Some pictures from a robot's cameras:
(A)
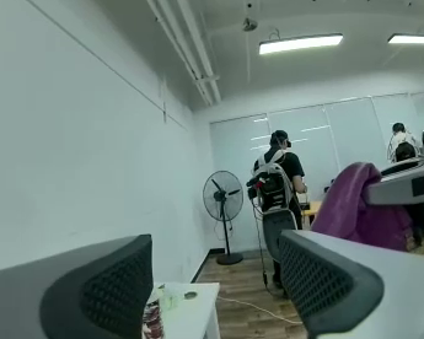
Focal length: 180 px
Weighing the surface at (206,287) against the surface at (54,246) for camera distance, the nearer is the surface at (54,246).
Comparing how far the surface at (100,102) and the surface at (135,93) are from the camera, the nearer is the surface at (100,102).
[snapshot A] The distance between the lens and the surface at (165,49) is 2329mm.
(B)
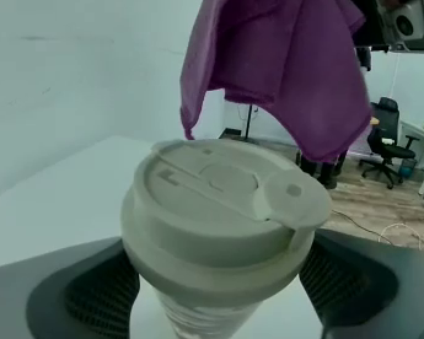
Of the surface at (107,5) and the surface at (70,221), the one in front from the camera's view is the surface at (70,221).
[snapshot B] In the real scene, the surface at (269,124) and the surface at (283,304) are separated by 2675mm, point to point.
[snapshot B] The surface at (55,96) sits 379mm from the camera.
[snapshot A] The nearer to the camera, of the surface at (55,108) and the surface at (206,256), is the surface at (55,108).
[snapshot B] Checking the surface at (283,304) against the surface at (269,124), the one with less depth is the surface at (283,304).
